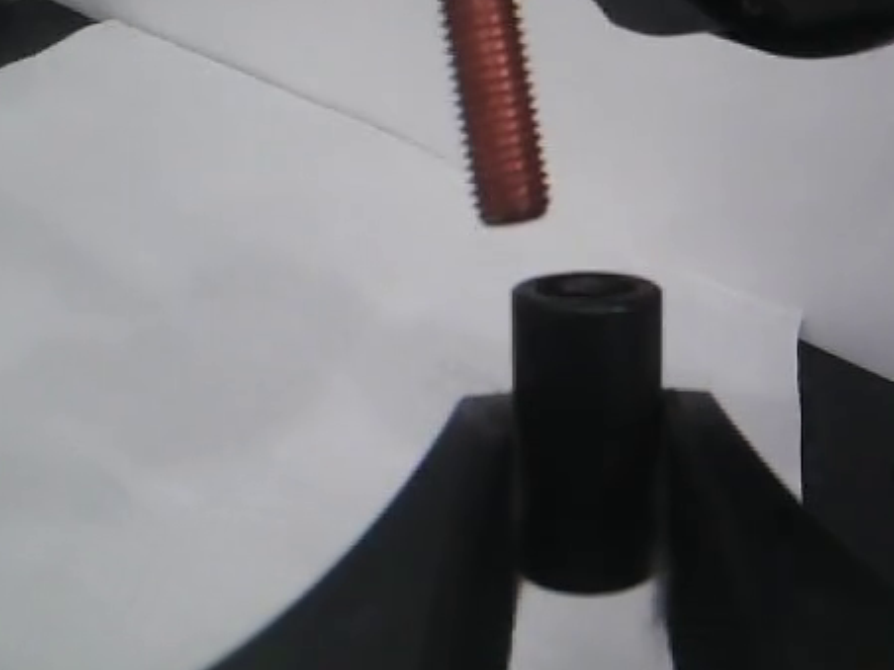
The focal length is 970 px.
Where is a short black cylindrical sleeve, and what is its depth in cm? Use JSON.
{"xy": [586, 356], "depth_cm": 10.5}
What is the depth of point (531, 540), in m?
0.11
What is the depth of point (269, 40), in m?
0.71
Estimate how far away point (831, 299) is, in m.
0.69
